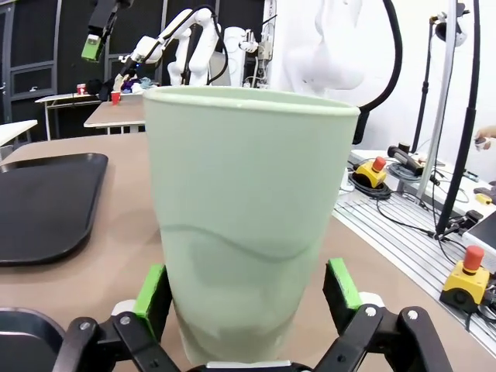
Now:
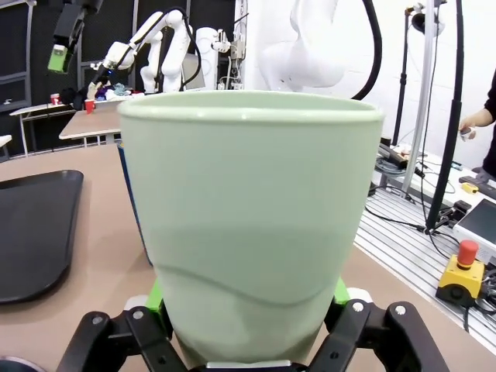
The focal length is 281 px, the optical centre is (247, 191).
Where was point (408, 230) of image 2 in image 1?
[419, 235]
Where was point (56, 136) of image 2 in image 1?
[80, 124]
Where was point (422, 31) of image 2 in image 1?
[444, 40]
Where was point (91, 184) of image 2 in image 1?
[115, 168]
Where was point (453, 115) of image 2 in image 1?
[468, 123]
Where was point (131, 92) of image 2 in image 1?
[157, 86]
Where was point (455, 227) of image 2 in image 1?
[464, 234]
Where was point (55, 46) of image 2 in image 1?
[89, 36]
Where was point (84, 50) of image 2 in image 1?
[112, 43]
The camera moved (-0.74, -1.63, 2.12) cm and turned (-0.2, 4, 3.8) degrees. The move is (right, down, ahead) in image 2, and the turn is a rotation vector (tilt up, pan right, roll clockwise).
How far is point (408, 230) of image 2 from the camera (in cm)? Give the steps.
In image 1: (419, 235)
Lens distortion: too large to triangulate
Depth ~ 61.4 cm
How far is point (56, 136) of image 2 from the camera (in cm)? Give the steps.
In image 1: (80, 124)
Lens distortion: too large to triangulate
Depth ~ 362.7 cm
